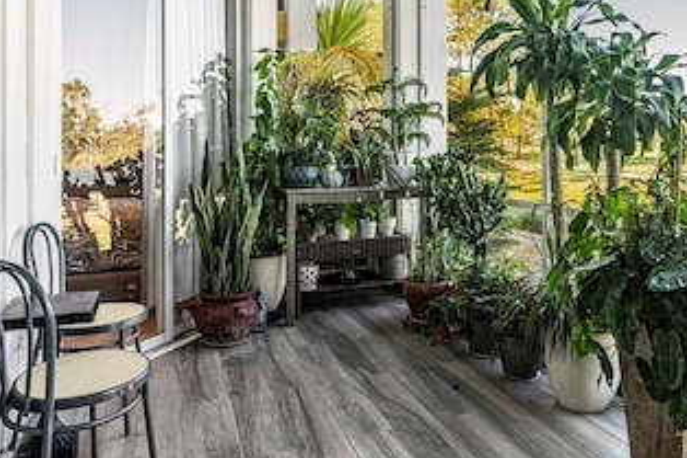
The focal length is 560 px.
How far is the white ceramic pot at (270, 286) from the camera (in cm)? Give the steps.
Endpoints: (269, 254), (269, 312)
True size ≈ 37.8 cm
Size in the image = 312 - 254 = 58 px
Depth = focal length * true size / size in the image = 560 * 37.8 / 58 = 365.0 cm
